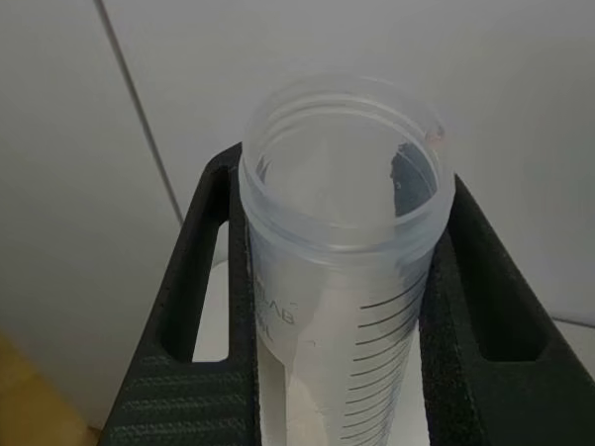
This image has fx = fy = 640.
Question: How far back from the lens is the spot at x=127, y=327?
[a] 30.6 inches
[b] 83.5 inches
[c] 50.5 inches
Answer: a

Question: Estimate depth: the spot at x=58, y=191.
[a] 22.0 inches
[b] 10.7 inches
[c] 2.5 inches
[d] 5.2 inches
Answer: a

Question: Estimate how far from the lens the spot at x=152, y=264 is.
[a] 16.1 inches
[b] 10.9 inches
[c] 35.2 inches
[d] 23.8 inches
Answer: d

